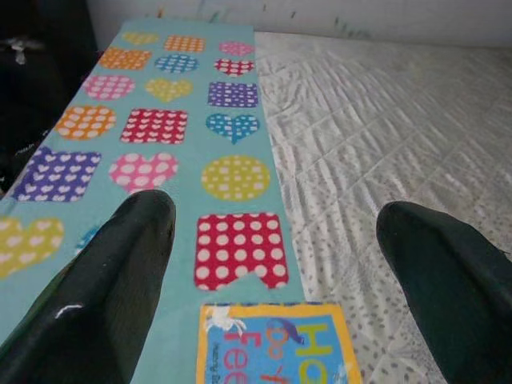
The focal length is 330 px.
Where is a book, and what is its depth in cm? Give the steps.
Pixel: (276, 350)
Edges: (199, 343), (351, 343)
Size in the image = 351 − 199 = 152 px
Actual size ≈ 18.0 cm
Depth = focal length × actual size ÷ size in the image = 330 × 18.0 ÷ 152 = 39.1 cm
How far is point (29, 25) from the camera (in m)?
0.916
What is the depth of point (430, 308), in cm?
7.7
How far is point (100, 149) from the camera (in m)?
0.641
